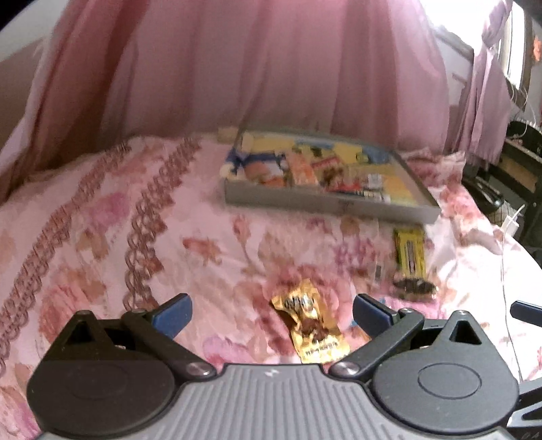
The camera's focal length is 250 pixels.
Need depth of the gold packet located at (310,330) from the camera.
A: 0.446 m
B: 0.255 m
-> B: 0.255 m
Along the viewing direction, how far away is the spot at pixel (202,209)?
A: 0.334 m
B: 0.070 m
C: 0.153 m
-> A: 0.334 m
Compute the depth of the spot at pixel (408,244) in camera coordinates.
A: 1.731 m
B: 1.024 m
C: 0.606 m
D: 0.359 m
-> D: 0.359 m
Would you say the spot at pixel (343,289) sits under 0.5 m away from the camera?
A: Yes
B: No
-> A: Yes
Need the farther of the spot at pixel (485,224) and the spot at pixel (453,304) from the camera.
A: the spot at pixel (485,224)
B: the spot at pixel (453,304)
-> A: the spot at pixel (485,224)
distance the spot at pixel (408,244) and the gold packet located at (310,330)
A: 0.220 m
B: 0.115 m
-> A: 0.220 m
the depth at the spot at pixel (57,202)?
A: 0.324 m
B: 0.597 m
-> A: 0.324 m
